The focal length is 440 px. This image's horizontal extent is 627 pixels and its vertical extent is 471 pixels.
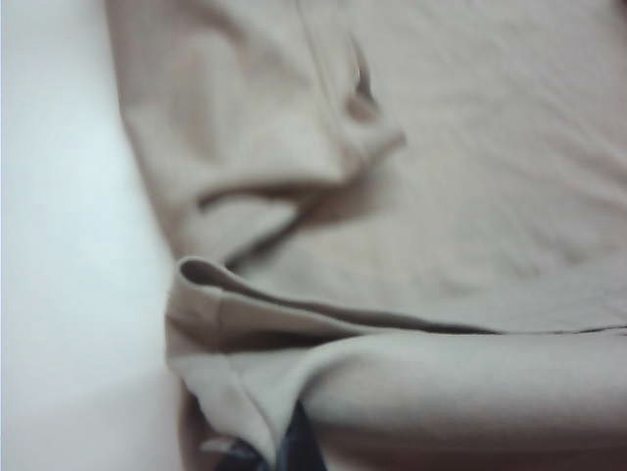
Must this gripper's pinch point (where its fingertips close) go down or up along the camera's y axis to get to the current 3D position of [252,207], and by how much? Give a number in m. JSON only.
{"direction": "up", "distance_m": 0.053}

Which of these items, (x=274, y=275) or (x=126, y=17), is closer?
(x=274, y=275)

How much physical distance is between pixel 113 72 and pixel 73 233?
9.6 centimetres

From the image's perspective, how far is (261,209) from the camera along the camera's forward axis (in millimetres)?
223

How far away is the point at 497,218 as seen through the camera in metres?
0.26

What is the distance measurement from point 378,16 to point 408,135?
92 millimetres

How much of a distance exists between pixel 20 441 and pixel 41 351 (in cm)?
3.7

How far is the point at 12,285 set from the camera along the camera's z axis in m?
0.20

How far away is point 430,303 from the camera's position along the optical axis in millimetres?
233

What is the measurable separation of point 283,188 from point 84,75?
0.13 m

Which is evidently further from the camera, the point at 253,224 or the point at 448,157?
the point at 448,157

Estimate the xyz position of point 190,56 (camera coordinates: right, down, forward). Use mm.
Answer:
(-75, -103, 256)

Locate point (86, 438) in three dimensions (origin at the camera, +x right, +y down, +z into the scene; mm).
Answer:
(-99, 85, 189)

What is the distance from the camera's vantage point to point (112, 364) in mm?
200

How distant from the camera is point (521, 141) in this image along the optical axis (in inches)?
10.99

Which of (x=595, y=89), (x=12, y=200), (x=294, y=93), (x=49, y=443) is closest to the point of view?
(x=49, y=443)

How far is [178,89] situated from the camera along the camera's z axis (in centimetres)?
24.8

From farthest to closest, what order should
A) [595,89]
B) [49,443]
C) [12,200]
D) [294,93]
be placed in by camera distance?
1. [595,89]
2. [294,93]
3. [12,200]
4. [49,443]

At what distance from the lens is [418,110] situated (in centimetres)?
27.4

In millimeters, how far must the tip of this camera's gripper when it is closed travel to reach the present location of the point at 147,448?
128

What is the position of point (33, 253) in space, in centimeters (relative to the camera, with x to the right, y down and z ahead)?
(-13.5, 0.8, 21.0)

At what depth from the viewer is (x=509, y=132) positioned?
28.0 cm

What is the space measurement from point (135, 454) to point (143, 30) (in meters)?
0.23

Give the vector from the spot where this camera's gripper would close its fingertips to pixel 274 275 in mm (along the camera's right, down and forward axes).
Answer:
(-14, -19, 120)

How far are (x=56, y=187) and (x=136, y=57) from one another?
0.09m

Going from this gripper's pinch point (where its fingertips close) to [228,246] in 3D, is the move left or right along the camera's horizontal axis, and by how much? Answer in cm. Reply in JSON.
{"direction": "left", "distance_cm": 3.5}

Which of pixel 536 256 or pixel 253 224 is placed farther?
pixel 536 256
